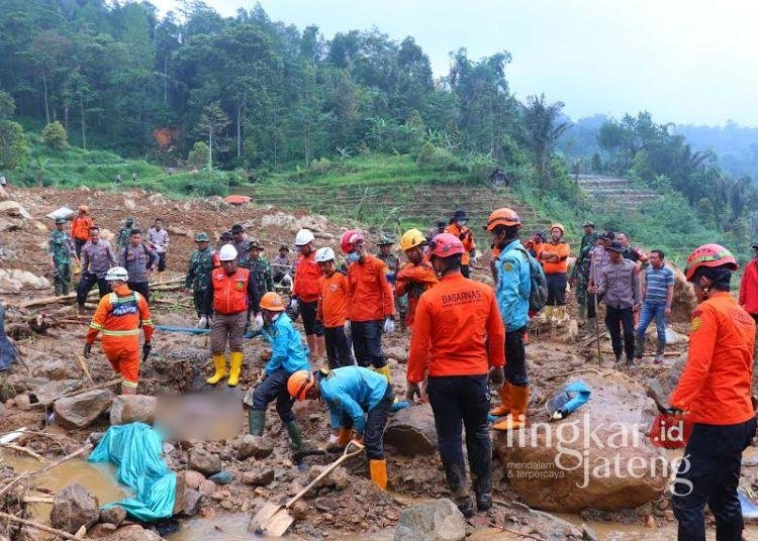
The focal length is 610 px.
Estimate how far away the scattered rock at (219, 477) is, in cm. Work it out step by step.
Opposite edges: (207, 478), (233, 474)
Real size ≈ 20.2 cm
Size in the image = √((233 - 207)² + (478 - 474)²) = 26 px
Distance from the camera = focal length × real size / size in the image = 610 × 20.2 / 26 = 473.9 cm
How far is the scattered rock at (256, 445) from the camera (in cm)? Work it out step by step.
Opposite edges: (236, 449), (273, 448)
Real size ≈ 32.1 cm
Size in the image = √((273 - 236)² + (449 - 448)²) = 37 px
Distance from the camera = focal length × real size / size in the image = 610 × 32.1 / 37 = 529.2 cm
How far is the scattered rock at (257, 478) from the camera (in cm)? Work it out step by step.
Opposite edges: (240, 479), (274, 475)
Real size ≈ 26.8 cm
Size in the image = √((274 - 240)² + (479 - 475)²) = 34 px
Distance from the camera = focal length × real size / size in the image = 610 × 26.8 / 34 = 480.8 cm
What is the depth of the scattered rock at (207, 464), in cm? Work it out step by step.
Opposite edges: (188, 456), (222, 469)
Real size ≈ 28.5 cm
Size in the image = √((222 - 188)² + (469 - 456)²) = 36 px
Distance from the camera = focal length × real size / size in the image = 610 × 28.5 / 36 = 482.9 cm
